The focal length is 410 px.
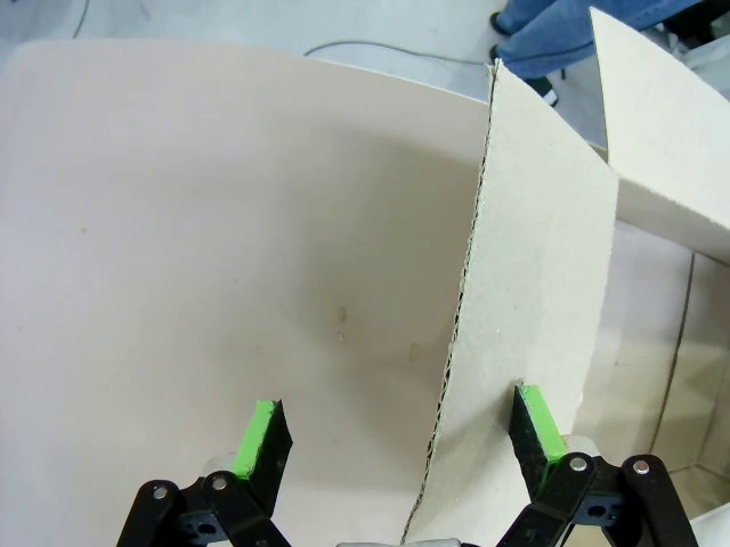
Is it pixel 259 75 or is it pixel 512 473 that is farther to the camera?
pixel 259 75

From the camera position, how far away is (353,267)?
274mm

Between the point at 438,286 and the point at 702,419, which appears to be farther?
the point at 702,419

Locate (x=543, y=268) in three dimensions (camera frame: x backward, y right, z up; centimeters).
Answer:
(-14.7, 6.8, 0.4)

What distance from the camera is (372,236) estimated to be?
0.275 meters

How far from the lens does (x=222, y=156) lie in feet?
0.837

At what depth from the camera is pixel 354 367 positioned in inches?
10.94

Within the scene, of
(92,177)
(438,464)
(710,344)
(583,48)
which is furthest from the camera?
(583,48)

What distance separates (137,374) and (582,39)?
3.664ft

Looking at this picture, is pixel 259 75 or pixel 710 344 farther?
pixel 710 344

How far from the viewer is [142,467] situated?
0.255 meters

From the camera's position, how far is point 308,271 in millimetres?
269

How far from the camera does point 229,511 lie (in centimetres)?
8.0

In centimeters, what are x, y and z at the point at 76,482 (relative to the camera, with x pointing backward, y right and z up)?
(-24.6, -23.1, -16.3)

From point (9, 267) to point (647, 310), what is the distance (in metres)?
0.537

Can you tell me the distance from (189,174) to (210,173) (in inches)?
0.56

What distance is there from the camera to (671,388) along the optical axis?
1.095 ft

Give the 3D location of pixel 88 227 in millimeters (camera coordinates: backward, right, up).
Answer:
(-241, -191, 36)

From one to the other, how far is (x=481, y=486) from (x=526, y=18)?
1.366m

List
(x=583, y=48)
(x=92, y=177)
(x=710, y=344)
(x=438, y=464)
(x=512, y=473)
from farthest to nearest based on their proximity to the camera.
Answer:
1. (x=583, y=48)
2. (x=710, y=344)
3. (x=92, y=177)
4. (x=512, y=473)
5. (x=438, y=464)

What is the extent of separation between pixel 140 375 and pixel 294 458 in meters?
0.124

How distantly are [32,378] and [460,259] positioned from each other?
337mm

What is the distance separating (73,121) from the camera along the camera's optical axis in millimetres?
233
